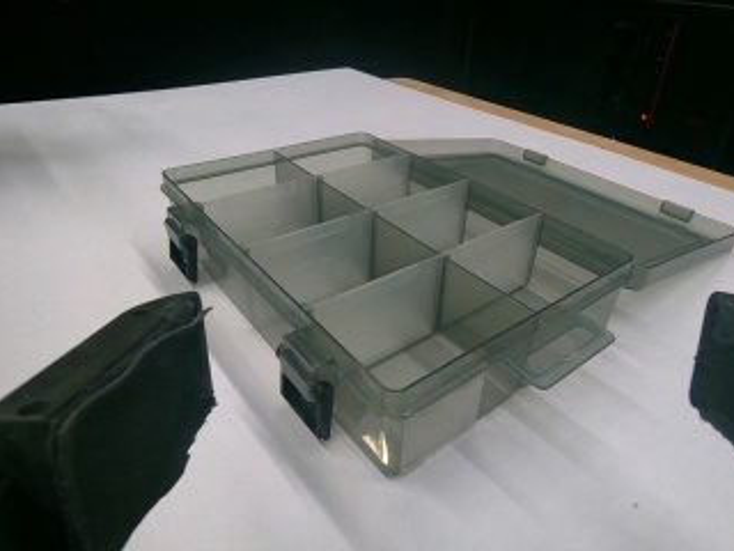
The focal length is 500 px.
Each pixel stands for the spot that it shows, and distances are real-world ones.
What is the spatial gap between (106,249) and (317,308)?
0.168 metres

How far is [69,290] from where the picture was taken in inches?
9.75

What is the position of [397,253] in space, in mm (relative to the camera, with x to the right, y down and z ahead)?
(14, -10, 223)

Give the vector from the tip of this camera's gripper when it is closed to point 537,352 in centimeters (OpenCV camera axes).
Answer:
(3.9, 1.9, 5.1)

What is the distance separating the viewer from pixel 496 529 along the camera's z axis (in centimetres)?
14.6

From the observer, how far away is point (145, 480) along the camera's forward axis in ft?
0.233

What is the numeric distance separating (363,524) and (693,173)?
43.7cm

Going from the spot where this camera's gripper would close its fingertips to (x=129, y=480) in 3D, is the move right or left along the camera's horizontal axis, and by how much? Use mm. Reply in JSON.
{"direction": "left", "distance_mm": 49}

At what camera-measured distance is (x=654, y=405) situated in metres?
0.187

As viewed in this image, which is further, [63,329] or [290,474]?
[63,329]

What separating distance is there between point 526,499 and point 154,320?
0.428ft

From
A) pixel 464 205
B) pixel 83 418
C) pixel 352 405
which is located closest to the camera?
pixel 83 418

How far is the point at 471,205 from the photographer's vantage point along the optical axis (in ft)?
0.878

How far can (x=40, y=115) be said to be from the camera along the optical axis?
1.562 feet

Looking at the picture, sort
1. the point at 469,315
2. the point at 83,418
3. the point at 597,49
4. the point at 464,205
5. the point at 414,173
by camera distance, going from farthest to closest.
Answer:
the point at 597,49, the point at 414,173, the point at 464,205, the point at 469,315, the point at 83,418

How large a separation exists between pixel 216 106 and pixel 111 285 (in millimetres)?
323

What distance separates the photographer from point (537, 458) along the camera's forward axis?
167 mm

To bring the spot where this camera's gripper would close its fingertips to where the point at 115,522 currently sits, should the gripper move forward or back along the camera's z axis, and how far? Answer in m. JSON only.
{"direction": "back", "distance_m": 0.046}

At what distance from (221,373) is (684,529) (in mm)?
170

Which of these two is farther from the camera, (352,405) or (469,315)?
(469,315)

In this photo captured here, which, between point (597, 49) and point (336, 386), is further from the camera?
point (597, 49)

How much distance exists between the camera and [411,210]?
0.810 ft

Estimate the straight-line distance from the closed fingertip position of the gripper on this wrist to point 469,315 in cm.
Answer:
8.6

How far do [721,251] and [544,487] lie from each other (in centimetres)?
22.0

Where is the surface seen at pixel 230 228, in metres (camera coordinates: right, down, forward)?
(-0.065, -0.023, 0.247)

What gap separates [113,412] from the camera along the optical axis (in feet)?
0.210

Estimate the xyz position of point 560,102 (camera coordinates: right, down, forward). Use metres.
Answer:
(0.587, -0.525, 1.462)
